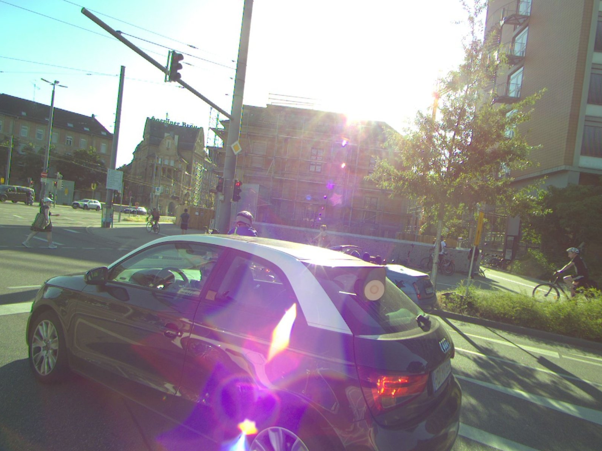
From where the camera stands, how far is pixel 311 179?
38116 millimetres

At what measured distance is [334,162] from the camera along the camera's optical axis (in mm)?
38012

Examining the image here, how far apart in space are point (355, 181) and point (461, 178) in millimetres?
27714

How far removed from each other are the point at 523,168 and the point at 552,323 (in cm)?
411

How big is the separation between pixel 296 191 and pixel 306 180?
4.92 feet

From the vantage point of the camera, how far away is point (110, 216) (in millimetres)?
25315

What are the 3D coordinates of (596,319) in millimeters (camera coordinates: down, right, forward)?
(2009, 6590, 8016)

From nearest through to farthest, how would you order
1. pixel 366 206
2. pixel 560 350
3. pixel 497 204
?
pixel 560 350 < pixel 497 204 < pixel 366 206

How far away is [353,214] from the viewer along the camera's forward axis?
127ft

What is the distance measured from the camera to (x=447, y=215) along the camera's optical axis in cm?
1108

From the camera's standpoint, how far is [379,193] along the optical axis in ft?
126

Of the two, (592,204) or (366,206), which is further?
(366,206)

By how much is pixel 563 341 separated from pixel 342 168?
31.3 metres

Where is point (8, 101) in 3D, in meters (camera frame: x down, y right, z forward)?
(-24.23, -59.13, 77.85)

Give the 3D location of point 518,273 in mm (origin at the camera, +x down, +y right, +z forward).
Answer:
(3126, 14842, 24828)

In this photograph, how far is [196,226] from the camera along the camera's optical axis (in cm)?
3561

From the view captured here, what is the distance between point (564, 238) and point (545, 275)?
3.76m

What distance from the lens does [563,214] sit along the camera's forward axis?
2294cm

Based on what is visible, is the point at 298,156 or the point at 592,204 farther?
the point at 298,156

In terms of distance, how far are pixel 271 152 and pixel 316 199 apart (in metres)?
6.73

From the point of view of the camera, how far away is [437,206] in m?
10.7

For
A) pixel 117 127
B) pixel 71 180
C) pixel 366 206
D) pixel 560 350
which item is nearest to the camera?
pixel 560 350
